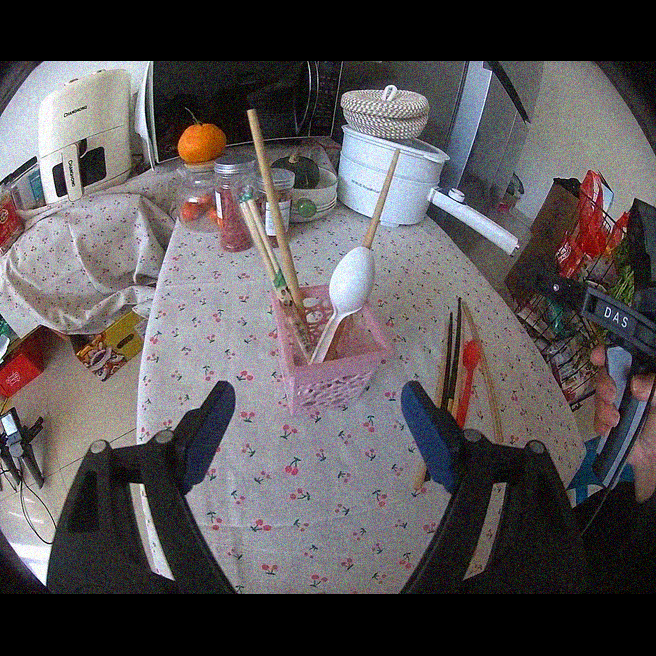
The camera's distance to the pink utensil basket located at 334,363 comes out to 16.2 cm.
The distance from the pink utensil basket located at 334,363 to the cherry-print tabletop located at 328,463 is 11.2 cm.
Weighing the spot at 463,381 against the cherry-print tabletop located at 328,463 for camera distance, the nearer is the cherry-print tabletop located at 328,463.
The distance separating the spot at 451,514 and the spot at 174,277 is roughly 38.5 cm.
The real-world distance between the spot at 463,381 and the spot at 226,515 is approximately 30.1 cm.
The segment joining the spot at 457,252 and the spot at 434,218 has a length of 20.7 cm.
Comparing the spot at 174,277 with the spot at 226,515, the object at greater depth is the spot at 174,277.
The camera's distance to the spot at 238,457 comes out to 19.7 cm.
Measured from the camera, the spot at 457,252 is 47.2 cm away.
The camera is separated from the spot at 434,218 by 62.3 cm.
